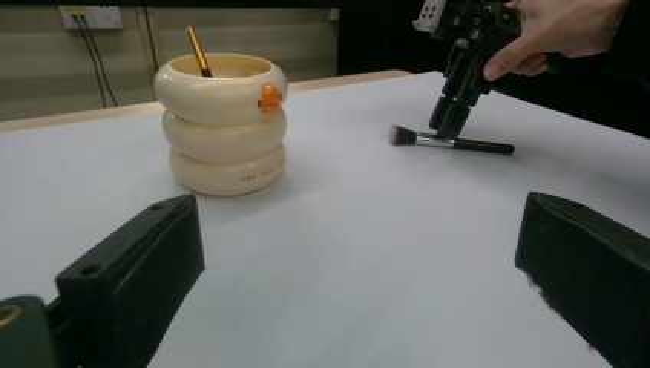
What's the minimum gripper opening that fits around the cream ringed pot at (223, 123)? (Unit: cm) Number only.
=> 9.6
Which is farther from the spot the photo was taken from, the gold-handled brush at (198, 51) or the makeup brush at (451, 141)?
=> makeup brush
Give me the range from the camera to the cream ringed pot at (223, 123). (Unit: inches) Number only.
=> 9.6
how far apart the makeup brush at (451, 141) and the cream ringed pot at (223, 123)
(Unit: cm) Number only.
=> 26.9
